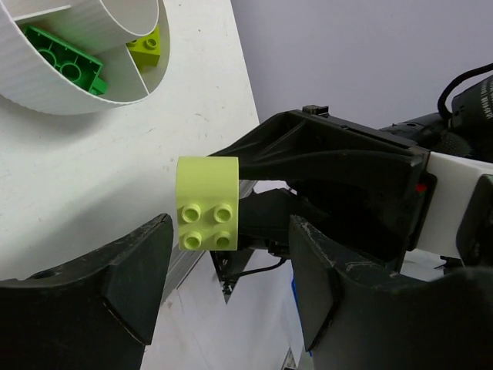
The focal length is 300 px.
Operator: Suppose a cable pulls the pale green lego at (206, 203) and the lime lego at (146, 46) toward the lens at the same speed. Does the pale green lego at (206, 203) arrive first?
Robot: yes
Operator: To shift a zoomed-in viewing window from the dark green lego at (65, 58) over to the lime lego at (146, 46), would the window move right or left?
Robot: right
Operator: Is it true that the lime lego at (146, 46) is closer to the camera than the pale green lego at (206, 203)?
Robot: no
Operator: Does the pale green lego at (206, 203) sit sideways between the dark green lego at (65, 58) and the image's left edge?
Robot: no
Operator: If a perception system reported the lime lego at (146, 46)'s side relative to the gripper in the camera view with left and right swapped by a bug, which side would it report, left or right?
Robot: right
